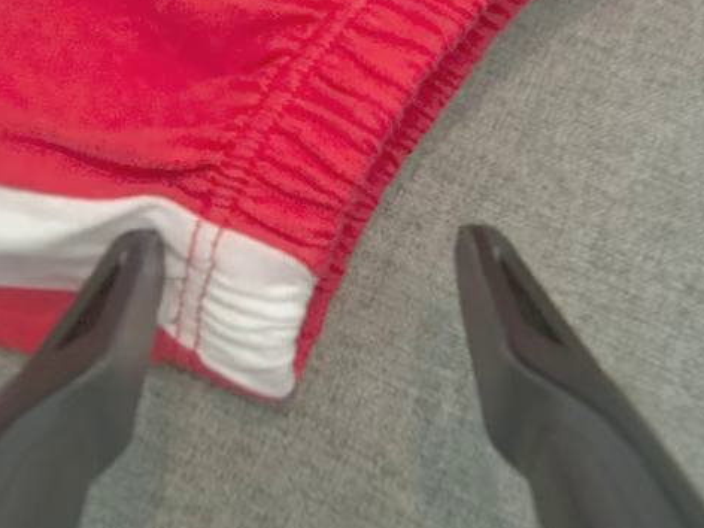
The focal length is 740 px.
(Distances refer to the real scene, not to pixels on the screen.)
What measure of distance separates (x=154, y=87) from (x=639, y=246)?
0.09 meters

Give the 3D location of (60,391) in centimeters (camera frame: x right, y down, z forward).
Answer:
(-3.2, 1.4, 7.8)

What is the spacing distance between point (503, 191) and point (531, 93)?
2.2 cm

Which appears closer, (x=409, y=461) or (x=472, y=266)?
(x=472, y=266)

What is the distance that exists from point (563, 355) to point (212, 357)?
4.9 cm

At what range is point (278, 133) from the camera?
0.10 metres

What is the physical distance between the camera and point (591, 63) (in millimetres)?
145

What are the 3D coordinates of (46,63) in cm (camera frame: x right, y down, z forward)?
(-5.2, -3.4, 11.8)

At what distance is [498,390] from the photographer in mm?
91

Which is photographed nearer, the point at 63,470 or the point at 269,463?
the point at 63,470

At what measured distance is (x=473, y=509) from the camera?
0.405ft

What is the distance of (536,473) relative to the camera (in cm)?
8.6

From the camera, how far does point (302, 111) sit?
10.4 cm

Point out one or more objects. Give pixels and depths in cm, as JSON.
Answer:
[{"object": "elastic waistband", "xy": [401, 44], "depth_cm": 10.5}]

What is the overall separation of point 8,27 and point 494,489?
4.44 inches

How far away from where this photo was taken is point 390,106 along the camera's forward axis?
10.5cm

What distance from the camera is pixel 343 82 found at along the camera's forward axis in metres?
0.10
